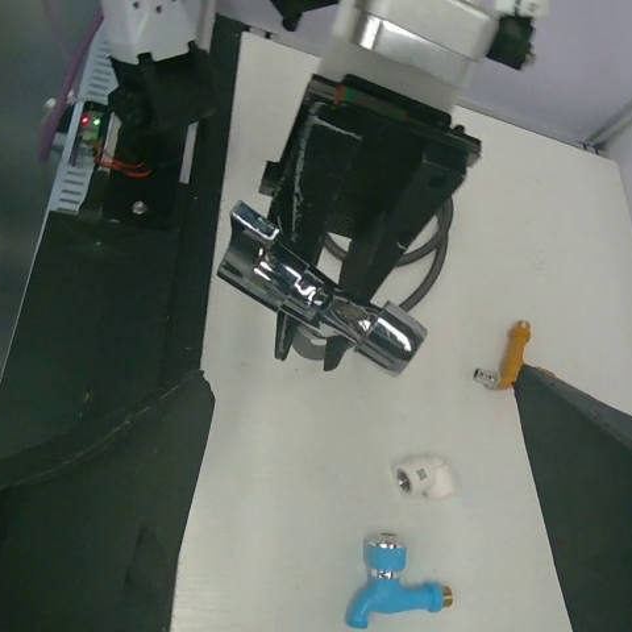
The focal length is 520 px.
To centre the white elbow fitting near (427, 477) in the photo, should the white elbow fitting near (427, 477) be slid right or left, as seen from the camera? Answer: left
From the viewpoint of someone looking out from the camera, is the white elbow fitting near (427, 477) on their left or right? Answer: right
